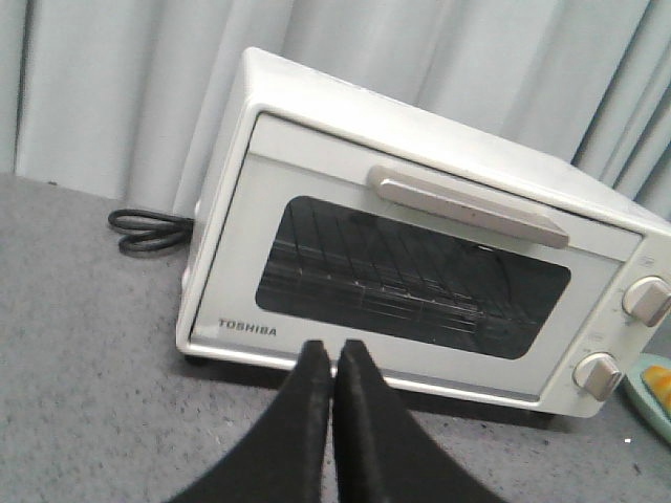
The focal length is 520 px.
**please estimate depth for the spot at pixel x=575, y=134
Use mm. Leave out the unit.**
655

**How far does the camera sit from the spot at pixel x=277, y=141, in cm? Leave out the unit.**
29.8

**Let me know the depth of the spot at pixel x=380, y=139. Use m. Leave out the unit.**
0.310

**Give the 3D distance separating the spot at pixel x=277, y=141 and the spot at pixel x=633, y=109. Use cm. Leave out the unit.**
54.4

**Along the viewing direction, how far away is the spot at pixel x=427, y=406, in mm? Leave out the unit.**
435

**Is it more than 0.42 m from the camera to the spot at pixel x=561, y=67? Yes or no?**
yes

